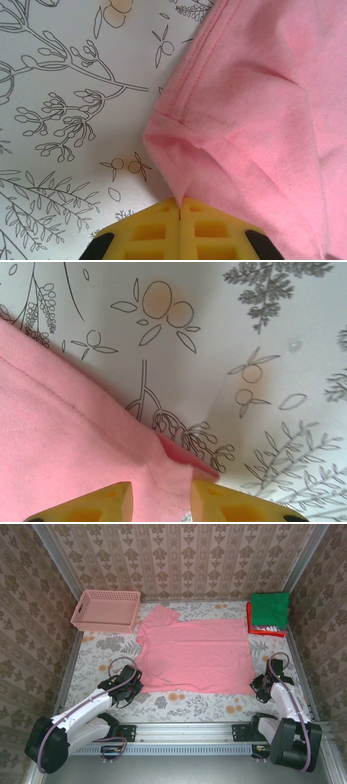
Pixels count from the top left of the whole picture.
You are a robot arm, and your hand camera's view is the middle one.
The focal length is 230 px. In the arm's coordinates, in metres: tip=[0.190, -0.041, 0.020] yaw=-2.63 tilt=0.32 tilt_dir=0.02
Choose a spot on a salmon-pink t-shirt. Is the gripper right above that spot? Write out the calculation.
Salmon-pink t-shirt: pixel (44, 439)
Going straight down, the gripper lands at: (168, 475)
Offset right in the image: about -0.065 m
Offset up in the image: about 0.011 m
Image right, in the arm's axes = (cos(yaw), sin(yaw)) = (cos(-2.63), sin(-2.63)) = (-0.872, -0.490)
Image up, in the arm's axes = (-sin(yaw), cos(yaw)) = (0.490, -0.872)
Move = offset right * image right + offset up * image up = -0.065 * (-0.872, -0.490) + 0.011 * (0.490, -0.872) = (0.062, 0.022) m
Target = tip + move = (0.190, -0.041) + (0.062, 0.022) = (0.252, -0.019) m
Length of the move = sqrt(0.062^2 + 0.022^2) = 0.066 m
Lined up (within 0.02 m)? 0.066 >= 0.02, so no
